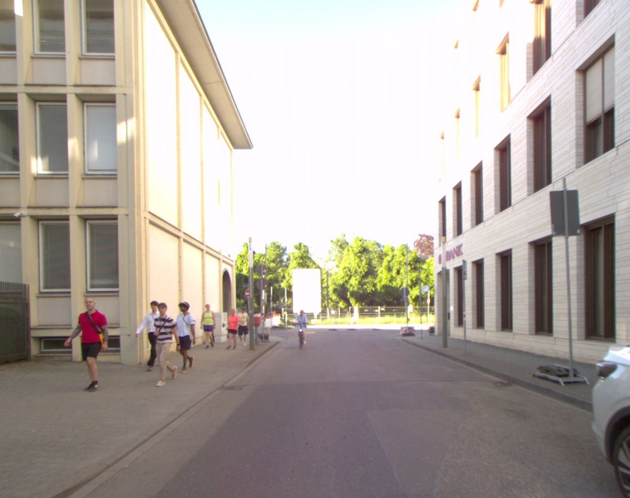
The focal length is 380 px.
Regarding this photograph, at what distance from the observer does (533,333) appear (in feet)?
38.4

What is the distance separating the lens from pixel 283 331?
30.5 metres

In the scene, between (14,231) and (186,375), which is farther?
(14,231)

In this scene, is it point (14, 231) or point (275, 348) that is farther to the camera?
point (275, 348)

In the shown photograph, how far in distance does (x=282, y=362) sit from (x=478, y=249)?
383 inches

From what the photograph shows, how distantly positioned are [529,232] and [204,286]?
41.4ft

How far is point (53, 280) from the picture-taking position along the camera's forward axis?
13.8m

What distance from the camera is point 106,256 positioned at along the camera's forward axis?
16801 mm

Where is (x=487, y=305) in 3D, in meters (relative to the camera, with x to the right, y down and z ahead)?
(7.09, 2.29, 15.01)

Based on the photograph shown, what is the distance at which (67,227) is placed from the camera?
1104cm

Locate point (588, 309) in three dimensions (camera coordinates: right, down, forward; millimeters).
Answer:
(7173, 1561, 9448)

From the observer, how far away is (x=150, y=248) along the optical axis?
11872 mm

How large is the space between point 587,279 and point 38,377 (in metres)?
13.8

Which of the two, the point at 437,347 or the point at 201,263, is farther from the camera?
the point at 201,263

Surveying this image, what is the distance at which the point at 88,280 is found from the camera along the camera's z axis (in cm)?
1116

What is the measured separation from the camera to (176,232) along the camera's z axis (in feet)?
45.5

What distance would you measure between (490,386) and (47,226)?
12.4m

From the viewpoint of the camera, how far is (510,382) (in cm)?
802

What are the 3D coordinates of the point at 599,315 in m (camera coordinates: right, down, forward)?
(7.39, 1.69, 9.34)

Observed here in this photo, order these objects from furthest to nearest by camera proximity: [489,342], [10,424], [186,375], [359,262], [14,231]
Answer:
[359,262] > [489,342] > [14,231] > [186,375] > [10,424]

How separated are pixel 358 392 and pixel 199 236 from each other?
445 inches

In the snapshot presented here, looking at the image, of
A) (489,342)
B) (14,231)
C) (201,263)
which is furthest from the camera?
(201,263)

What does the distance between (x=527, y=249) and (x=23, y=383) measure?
1413cm
